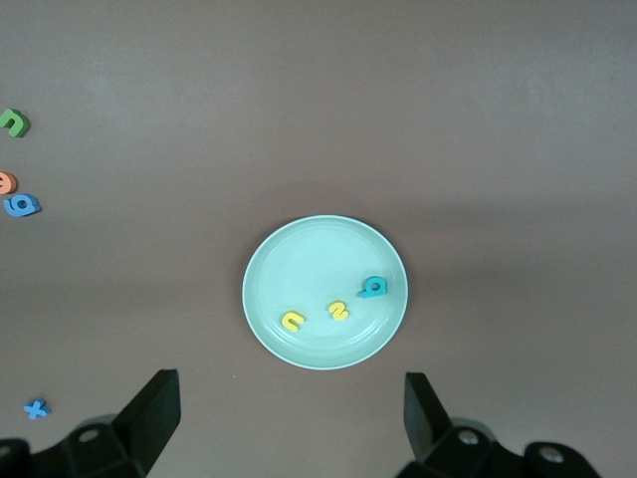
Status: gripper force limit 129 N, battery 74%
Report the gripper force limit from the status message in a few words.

129 N

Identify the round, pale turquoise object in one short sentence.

It is a plate.

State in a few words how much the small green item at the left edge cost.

Can't tell from the photo.

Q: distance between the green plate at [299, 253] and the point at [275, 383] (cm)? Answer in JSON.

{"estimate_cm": 18.8}

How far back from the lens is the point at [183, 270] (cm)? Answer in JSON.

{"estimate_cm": 47.6}

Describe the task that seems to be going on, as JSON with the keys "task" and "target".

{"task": "placing small colourful letters and symbols", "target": "plate"}

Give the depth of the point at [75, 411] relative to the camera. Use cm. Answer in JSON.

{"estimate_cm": 52.5}

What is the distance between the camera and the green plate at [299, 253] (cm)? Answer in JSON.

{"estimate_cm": 46.8}

